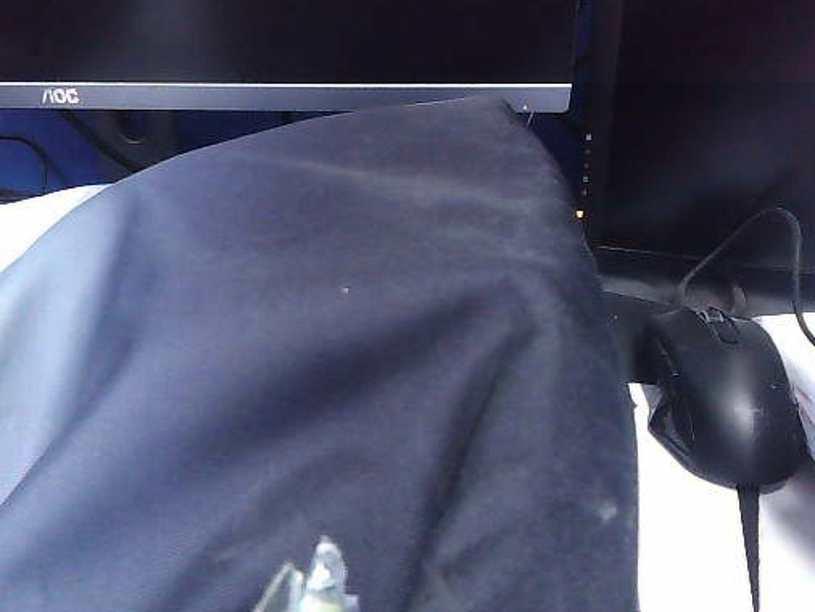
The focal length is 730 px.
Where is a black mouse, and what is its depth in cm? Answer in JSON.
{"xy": [727, 421], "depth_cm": 34.3}
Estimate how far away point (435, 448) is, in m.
0.150
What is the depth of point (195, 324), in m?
0.183
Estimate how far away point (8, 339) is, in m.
0.222
